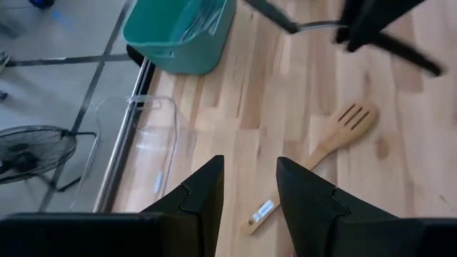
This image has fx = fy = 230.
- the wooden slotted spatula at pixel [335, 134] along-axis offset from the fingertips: 0.262 meters.
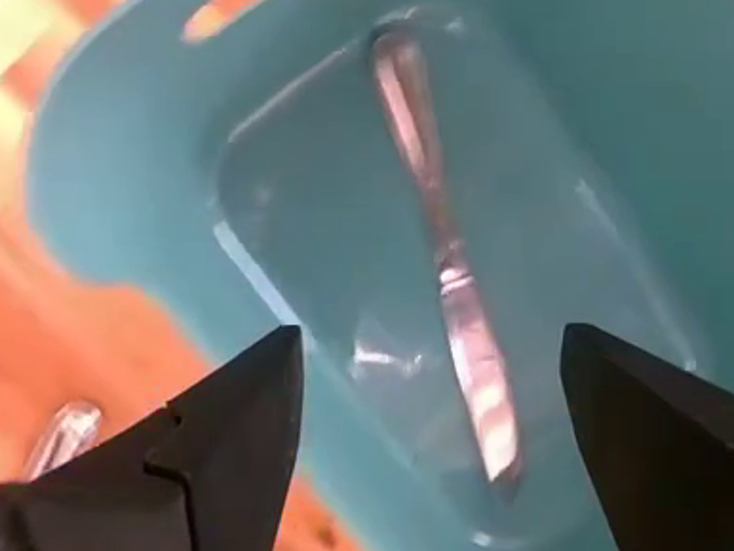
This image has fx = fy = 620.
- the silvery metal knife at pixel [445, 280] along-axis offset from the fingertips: 0.159 meters.
